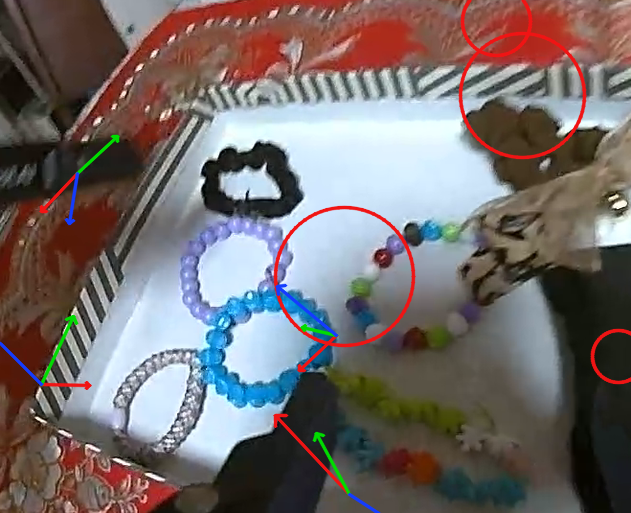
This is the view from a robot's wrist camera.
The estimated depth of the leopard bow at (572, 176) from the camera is 221 mm.
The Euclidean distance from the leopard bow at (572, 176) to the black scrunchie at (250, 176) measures 197 mm.
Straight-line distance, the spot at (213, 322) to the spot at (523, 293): 151 mm.
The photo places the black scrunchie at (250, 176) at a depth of 354 mm.
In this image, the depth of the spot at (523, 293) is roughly 238 mm.
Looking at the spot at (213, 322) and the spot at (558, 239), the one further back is the spot at (213, 322).
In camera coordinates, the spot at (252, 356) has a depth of 278 mm.
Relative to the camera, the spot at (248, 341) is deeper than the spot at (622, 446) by 197 mm.
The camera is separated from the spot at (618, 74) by 245 mm.
